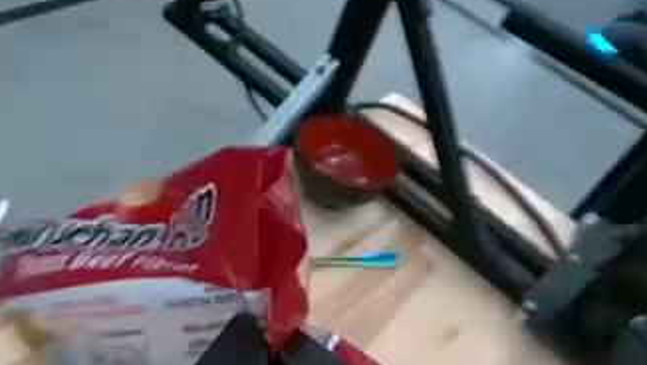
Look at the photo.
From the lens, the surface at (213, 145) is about 2.04 metres away.
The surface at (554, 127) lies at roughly 2.78 metres from the camera.
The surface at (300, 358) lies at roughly 0.09 metres from the camera.
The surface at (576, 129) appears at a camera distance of 2.81 metres.
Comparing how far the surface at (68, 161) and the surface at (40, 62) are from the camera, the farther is the surface at (40, 62).
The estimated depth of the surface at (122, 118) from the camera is 2.00 metres.
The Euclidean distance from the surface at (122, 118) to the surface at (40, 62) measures 0.37 metres.
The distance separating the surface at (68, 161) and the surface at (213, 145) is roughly 0.46 metres.
